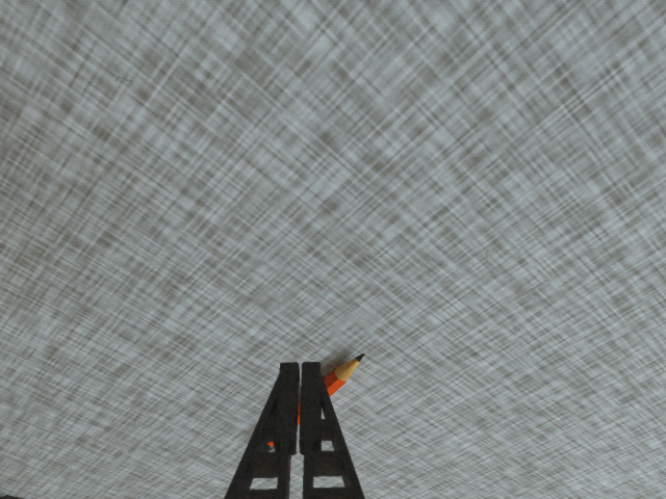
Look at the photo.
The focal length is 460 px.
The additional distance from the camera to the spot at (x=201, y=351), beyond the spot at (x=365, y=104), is 0.08 metres.
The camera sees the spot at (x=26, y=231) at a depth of 0.22 metres.
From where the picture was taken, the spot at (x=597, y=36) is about 0.17 metres away.
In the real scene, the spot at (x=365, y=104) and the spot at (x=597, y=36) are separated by 0.09 metres, point to point.
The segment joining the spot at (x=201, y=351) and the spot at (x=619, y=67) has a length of 0.24 metres.
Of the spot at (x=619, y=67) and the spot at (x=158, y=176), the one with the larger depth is the spot at (x=158, y=176).
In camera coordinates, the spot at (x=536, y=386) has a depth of 0.28 metres.
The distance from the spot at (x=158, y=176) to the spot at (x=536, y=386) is 0.25 metres.
